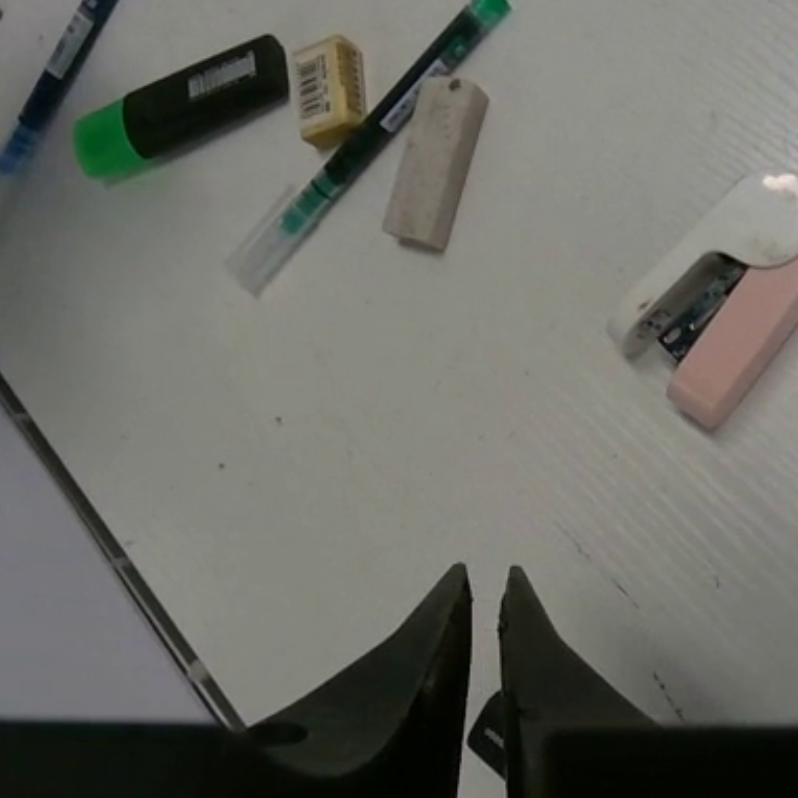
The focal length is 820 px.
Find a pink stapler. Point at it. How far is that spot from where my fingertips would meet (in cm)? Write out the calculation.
Where the fingertips would meet: pixel (485, 584), depth ≈ 14.9 cm
Pink stapler: pixel (740, 280), depth ≈ 21.7 cm
Forward = object depth − fingertip depth = 21.7 − 14.9 = 6.8 cm
Right of the fingertips ≈ 6.5 cm
Down from the fingertips ≈ -7.3 cm
Distance = √(forward² + right² + down²) = √(6.8² + 6.5² + (-7.3)²) = 11.9 cm
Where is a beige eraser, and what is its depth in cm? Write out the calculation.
Position in the image: (452, 105)
Edge pixels: (412, 241), (459, 79)
Span in pixels = √((459 − 412)² + (241 − 79)²) = 169 px
Actual span ≈ 5.6 cm
Distance from the camera = focal length × actual span / span in pixels = 820 × 5.6 / 169 = 27.2 cm
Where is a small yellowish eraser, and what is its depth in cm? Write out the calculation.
Position in the image: (326, 67)
Edge pixels: (325, 41), (332, 147)
Span in pixels = √((332 − 325)² + (147 − 41)²) = 106 px
Actual span ≈ 3.6 cm
Distance from the camera = focal length × actual span / span in pixels = 820 × 3.6 / 106 = 27.8 cm
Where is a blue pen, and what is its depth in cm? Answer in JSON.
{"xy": [67, 74], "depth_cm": 36.6}
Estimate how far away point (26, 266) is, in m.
0.39
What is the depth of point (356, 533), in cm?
30.3
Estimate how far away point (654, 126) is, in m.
0.25
